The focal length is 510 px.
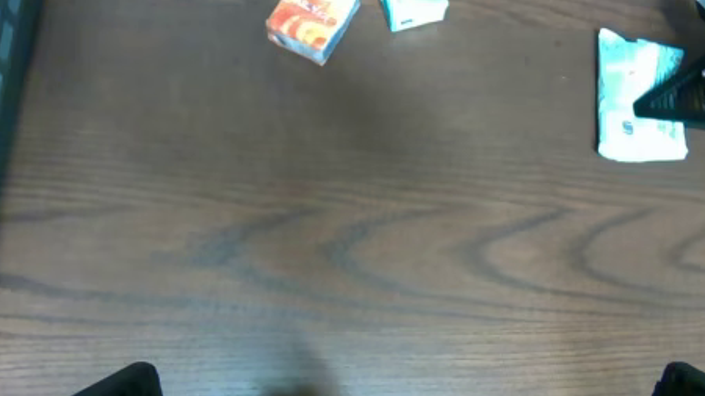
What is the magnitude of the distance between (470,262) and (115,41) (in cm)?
34.2

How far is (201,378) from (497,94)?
0.340 meters

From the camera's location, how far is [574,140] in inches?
17.79

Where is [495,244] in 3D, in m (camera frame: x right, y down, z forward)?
(0.123, 0.040, 0.423)

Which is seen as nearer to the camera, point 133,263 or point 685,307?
point 133,263

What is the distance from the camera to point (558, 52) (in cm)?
47.2

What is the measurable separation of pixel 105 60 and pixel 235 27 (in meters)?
0.106

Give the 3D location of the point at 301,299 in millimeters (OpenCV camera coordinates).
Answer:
(-38, 79, 399)

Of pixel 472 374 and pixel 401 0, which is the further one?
pixel 401 0

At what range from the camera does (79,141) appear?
0.413 meters

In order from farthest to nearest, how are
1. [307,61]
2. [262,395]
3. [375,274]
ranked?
[307,61] > [375,274] > [262,395]

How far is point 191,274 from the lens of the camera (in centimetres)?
39.7

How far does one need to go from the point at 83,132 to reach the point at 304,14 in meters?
0.195

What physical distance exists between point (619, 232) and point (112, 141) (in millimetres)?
433

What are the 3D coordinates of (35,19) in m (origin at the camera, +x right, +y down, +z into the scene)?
(-0.250, -0.141, 0.432)

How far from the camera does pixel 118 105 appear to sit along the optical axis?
1.386 ft

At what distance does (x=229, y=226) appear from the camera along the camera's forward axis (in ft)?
1.338

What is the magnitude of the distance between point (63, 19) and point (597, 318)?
1.661ft

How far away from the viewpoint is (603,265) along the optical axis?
16.80 inches

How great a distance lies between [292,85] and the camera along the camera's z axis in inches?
17.32

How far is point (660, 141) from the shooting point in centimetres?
45.0

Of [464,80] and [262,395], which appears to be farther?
[464,80]

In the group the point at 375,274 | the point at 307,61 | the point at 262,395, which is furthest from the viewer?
the point at 307,61
